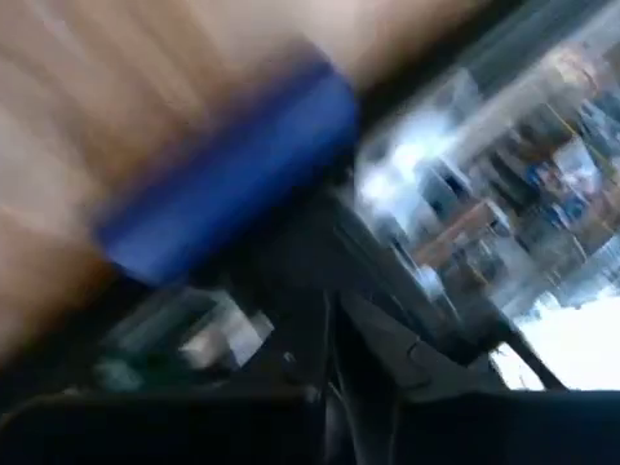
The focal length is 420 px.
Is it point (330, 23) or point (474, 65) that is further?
point (474, 65)

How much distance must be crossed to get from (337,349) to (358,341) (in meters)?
0.01

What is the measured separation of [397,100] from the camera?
14.1 centimetres

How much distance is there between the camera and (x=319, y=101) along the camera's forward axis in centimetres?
11.5

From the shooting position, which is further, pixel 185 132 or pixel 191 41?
pixel 185 132

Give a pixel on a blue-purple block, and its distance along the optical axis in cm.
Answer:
[227, 175], 11.2 cm

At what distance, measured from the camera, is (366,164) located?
5.88 inches

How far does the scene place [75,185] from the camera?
0.321 feet

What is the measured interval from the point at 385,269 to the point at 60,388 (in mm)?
109

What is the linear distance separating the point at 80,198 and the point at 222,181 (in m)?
0.04

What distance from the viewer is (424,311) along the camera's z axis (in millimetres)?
140

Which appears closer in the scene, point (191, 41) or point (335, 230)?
point (191, 41)

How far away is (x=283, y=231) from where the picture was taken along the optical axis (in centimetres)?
12.9

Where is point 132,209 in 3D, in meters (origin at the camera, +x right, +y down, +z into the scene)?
(-0.046, -0.006, 0.107)

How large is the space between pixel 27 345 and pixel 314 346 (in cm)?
10.7

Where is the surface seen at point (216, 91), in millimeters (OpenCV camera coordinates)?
(-24, -36, 105)

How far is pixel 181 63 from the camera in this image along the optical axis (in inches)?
3.61

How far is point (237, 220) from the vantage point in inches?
4.87
